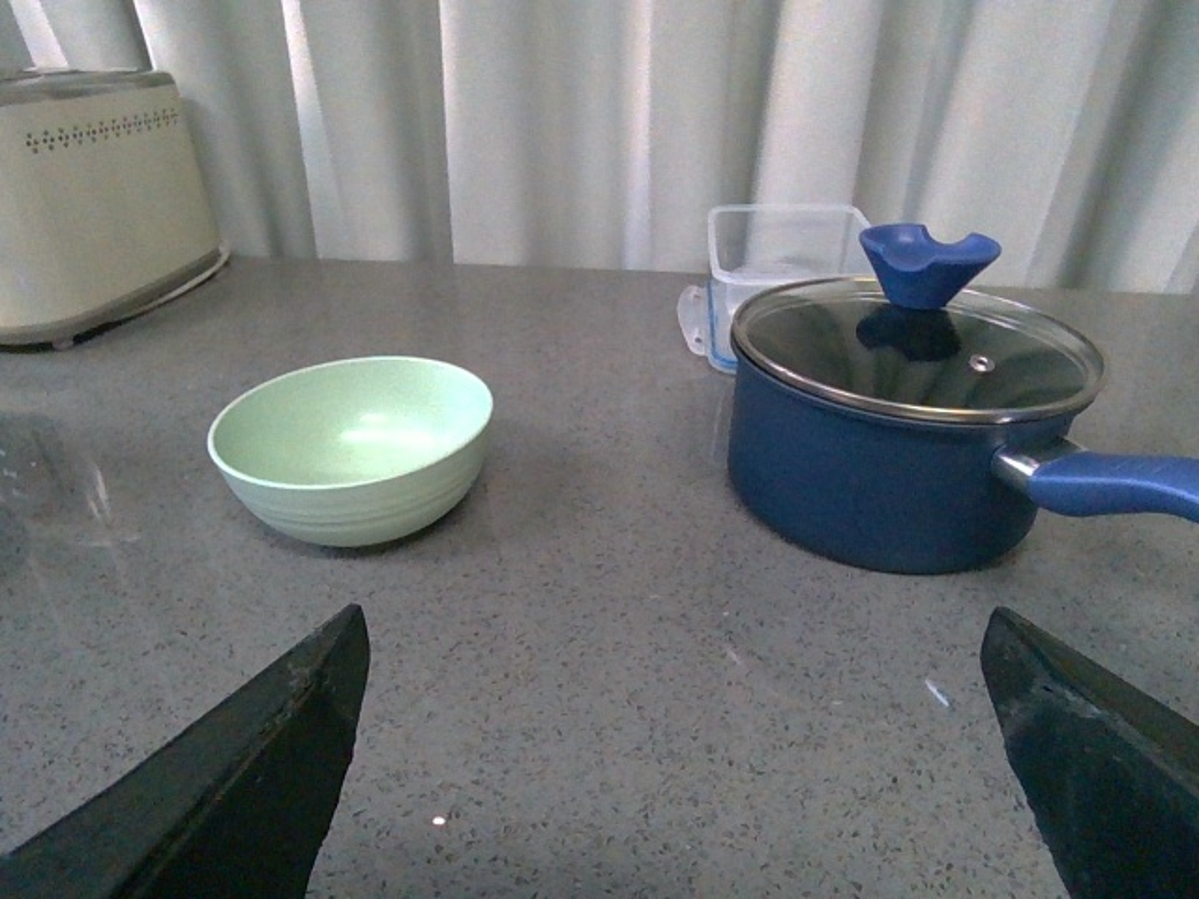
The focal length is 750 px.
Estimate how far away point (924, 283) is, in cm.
33.5
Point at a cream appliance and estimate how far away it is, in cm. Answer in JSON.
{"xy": [105, 214], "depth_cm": 60.8}
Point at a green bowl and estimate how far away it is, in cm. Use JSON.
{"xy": [351, 450], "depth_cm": 42.3}
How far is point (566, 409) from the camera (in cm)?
49.5
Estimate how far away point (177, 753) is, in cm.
7.1
